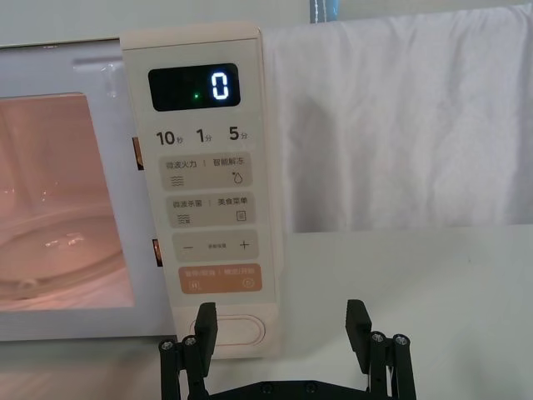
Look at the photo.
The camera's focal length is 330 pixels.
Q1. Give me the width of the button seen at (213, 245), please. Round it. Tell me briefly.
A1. Best guess: 2 centimetres.

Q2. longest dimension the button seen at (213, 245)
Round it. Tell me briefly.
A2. around 6 centimetres

